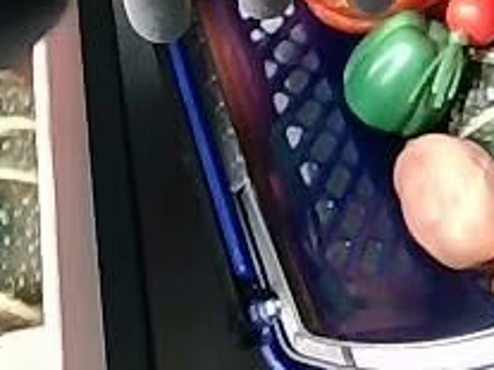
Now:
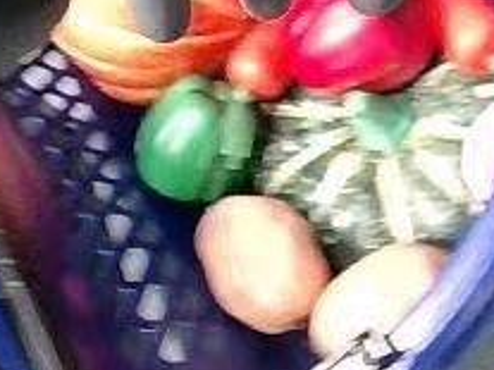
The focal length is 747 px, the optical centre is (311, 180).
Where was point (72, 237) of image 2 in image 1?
[286, 146]
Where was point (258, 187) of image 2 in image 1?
[454, 129]
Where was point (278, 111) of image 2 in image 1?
[487, 58]
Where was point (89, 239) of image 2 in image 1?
[299, 151]
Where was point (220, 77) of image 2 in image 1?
[437, 17]
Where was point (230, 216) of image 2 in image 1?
[429, 152]
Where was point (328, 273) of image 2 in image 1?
out of view
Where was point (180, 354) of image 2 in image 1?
[375, 270]
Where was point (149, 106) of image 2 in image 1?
[362, 36]
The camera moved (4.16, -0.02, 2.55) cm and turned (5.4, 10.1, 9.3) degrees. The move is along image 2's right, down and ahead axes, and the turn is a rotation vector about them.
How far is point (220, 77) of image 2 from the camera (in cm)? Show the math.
Same point in image 1: (437, 17)
Lens distortion: small
Corrected for the turn = (437, 17) rotated by (-5.4, -10.1, -9.3) degrees = (282, 84)
Parallax in x = 282 - 220 = 62 px
Pixels from centre = 282 - 311 = -29 px
Depth = (focal length · move right - pixels from centre · move ahead) / parallax = (747 · 4.16 - (-29) · 2.55) / 62 = (3107.52 - (-73.95)) / 62 = 3181.47 / 62 = 51.3 cm
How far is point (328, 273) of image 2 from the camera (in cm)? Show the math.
Same point in image 1: out of view, so can't triangulate
Estimated depth ≈ 45.1 cm
